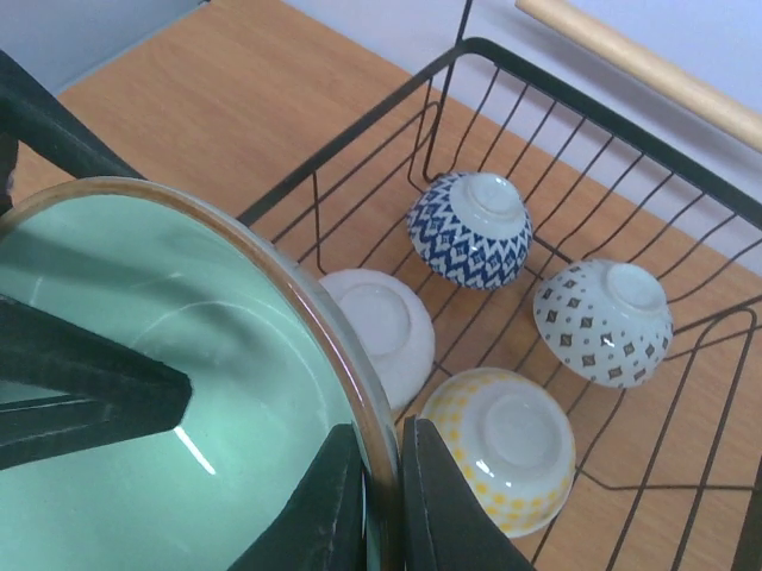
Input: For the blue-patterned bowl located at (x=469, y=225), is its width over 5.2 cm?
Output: Yep.
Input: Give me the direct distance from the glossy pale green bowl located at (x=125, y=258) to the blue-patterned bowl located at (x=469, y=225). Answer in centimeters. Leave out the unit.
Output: 29.4
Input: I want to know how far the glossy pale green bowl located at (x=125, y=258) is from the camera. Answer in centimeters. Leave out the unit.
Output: 12.0
